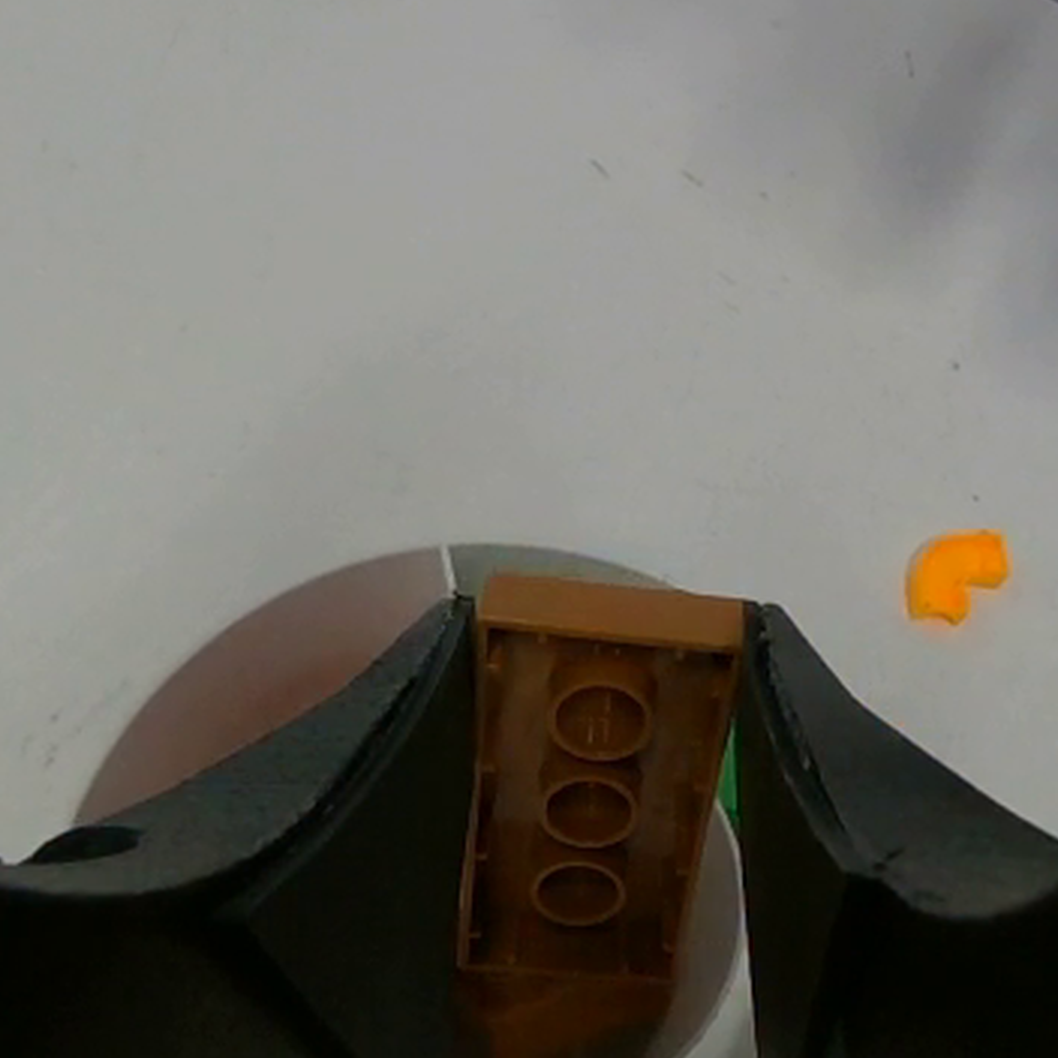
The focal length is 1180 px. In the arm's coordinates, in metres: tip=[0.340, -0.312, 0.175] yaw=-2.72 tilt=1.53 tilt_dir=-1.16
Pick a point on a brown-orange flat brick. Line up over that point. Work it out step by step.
Brown-orange flat brick: pixel (587, 813)
Going straight down, the gripper lands at: (607, 628)
Error right in the picture ≈ 0.001 m
Error up in the picture ≈ -0.018 m
Picture right, in the arm's axes = (cos(yaw), sin(yaw)) = (cos(-2.72), sin(-2.72)) = (-0.912, -0.409)
Picture up, in the arm's axes = (-sin(yaw), cos(yaw)) = (0.409, -0.912)
Move = error right × picture right + error up × picture up = 0.001 × (-0.912, -0.409) + (-0.018) × (0.409, -0.912) = (-0.008, 0.016) m
New position = tip + move = (0.340, -0.312) + (-0.008, 0.016) = (0.332, -0.296) m
Length of the move = √((-0.008)² + 0.016²) = 0.018 m
Lined up before moving (within 0.02 m)? 0.018 < 0.02, so yes
